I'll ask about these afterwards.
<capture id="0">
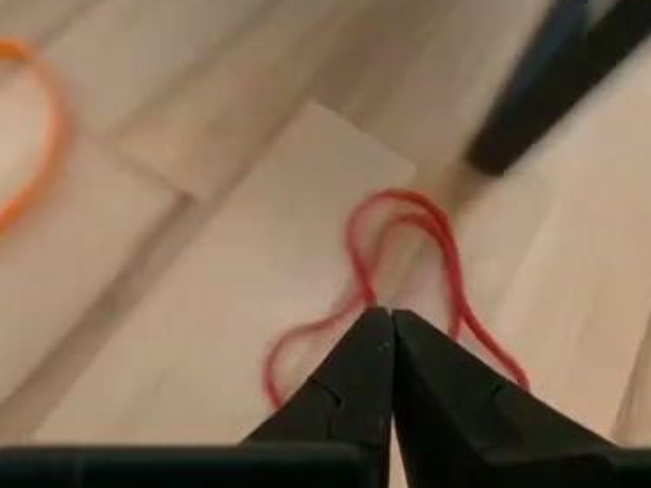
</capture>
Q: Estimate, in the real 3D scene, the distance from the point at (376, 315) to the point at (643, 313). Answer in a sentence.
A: The straight-line distance between the point at (376, 315) and the point at (643, 313) is 0.128 metres.
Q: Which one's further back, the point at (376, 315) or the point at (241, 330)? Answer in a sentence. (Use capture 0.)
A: Between the point at (376, 315) and the point at (241, 330), the more distant from the lens is the point at (241, 330).
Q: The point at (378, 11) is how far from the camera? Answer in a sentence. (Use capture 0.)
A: The point at (378, 11) has a depth from the camera of 0.204 metres.
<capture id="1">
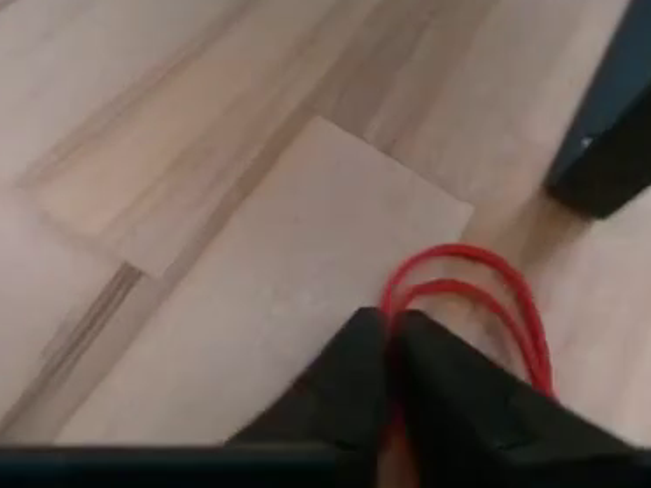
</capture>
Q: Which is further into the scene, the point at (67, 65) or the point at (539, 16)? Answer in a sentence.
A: Checking the point at (67, 65) against the point at (539, 16), the farther from the camera turns out to be the point at (539, 16).
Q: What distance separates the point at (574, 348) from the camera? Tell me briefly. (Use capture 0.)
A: The depth of the point at (574, 348) is 0.175 metres.
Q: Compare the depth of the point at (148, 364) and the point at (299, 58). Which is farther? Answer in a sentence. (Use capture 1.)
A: Checking the point at (148, 364) against the point at (299, 58), the farther from the camera turns out to be the point at (299, 58).
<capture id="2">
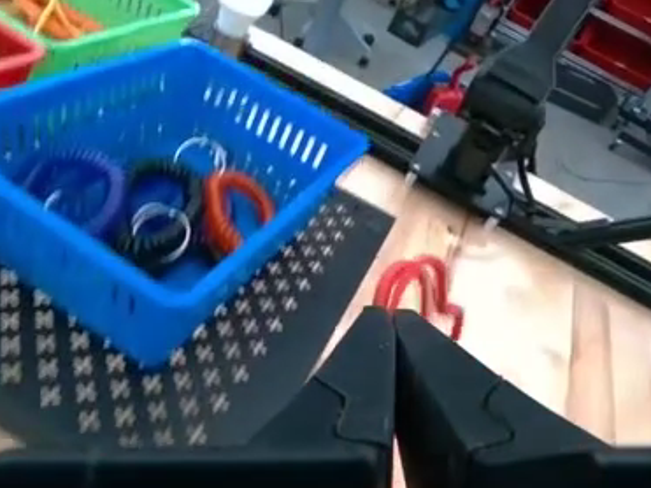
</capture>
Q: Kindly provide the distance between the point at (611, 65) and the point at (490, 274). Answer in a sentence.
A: The real-world distance between the point at (611, 65) and the point at (490, 274) is approximately 3.812 metres.
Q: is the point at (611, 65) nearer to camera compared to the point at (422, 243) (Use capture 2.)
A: No
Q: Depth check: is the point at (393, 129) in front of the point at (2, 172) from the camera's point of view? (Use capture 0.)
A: No
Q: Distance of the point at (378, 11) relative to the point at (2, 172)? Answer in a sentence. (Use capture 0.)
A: A string stretched from the point at (2, 172) to the point at (378, 11) would measure 0.134 metres.
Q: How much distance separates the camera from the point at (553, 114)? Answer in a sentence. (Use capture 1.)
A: The distance between the lens and the point at (553, 114) is 0.126 metres.
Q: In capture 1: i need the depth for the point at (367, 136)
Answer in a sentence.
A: The estimated depth of the point at (367, 136) from the camera is 0.118 metres.
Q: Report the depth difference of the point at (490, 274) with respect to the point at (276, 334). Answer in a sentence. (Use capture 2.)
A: The difference in camera distance, the point at (490, 274) minus the point at (276, 334), is 0.338 metres.
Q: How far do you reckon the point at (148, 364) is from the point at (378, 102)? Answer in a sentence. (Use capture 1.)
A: The distance of the point at (148, 364) from the point at (378, 102) is about 0.069 metres.
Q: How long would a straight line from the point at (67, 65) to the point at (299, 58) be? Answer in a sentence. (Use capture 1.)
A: The vector from the point at (67, 65) to the point at (299, 58) has a length of 0.047 metres.
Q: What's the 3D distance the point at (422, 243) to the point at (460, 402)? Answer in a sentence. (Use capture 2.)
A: Measured point to point, the point at (422, 243) and the point at (460, 402) are 0.524 metres apart.
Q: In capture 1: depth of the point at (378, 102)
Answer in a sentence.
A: The point at (378, 102) has a depth from the camera of 0.121 metres.
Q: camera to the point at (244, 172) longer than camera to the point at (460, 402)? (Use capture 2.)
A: Yes
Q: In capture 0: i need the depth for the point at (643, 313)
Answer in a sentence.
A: The distance from the camera to the point at (643, 313) is 0.185 metres.
